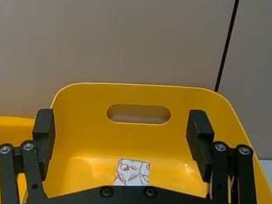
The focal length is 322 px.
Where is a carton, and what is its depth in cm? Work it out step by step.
Pixel: (133, 170)
Edges: (115, 172), (149, 172)
Span in pixels = 149 - 115 = 34 px
Actual span ~ 3.6 cm
Depth = focal length * actual span / span in pixels = 322 * 3.6 / 34 = 34.1 cm
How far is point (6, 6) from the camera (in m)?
0.347
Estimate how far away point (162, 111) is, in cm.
41.0
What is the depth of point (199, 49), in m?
0.363
